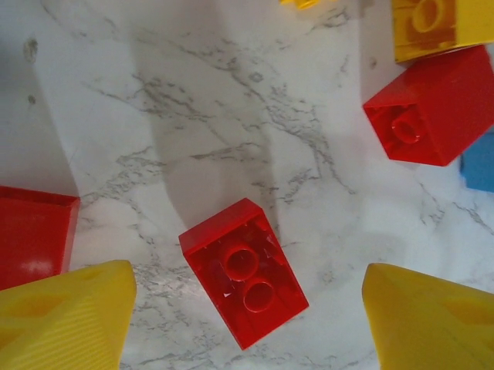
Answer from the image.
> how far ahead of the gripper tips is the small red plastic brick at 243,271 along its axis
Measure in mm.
14
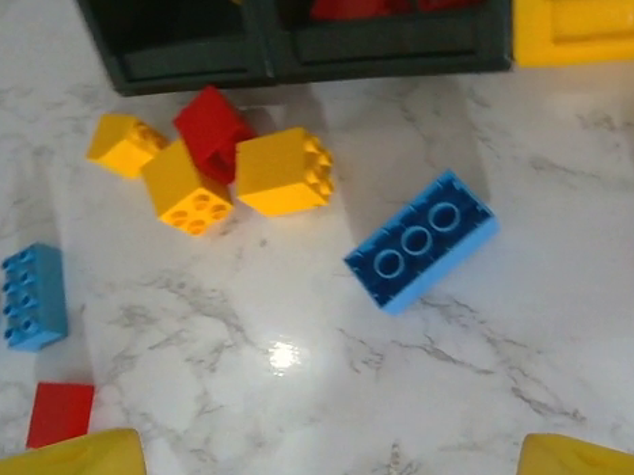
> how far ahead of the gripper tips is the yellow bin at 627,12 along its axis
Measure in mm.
159
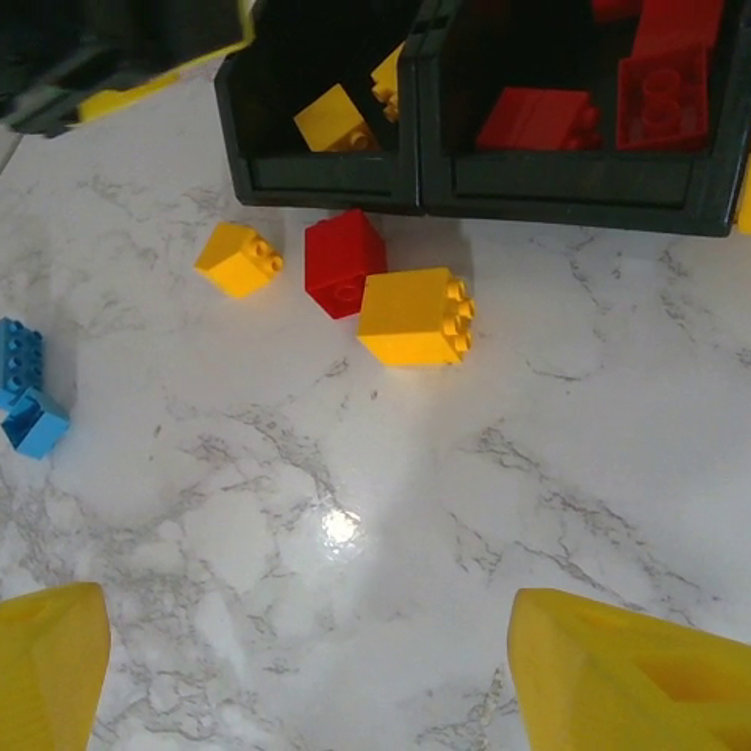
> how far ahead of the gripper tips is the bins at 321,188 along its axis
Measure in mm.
261
